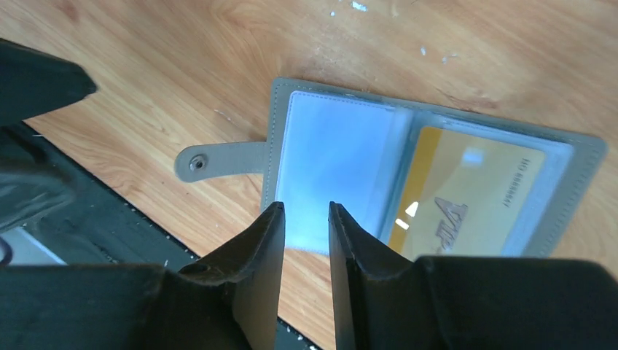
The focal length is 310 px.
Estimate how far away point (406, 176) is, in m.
0.16
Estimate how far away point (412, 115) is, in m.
0.15
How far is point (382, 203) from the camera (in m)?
0.17
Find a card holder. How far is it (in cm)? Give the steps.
Pixel: (337, 154)
Edges: (200, 145), (572, 216)
Size in the image = √((572 − 200)² + (216 − 145)²) = 379 px
True size ≈ 18.9 cm
Distance from the camera = focal length × true size / size in the image = 310 × 18.9 / 379 = 15.5 cm
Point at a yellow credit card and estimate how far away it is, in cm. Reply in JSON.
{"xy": [473, 173], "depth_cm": 14.8}
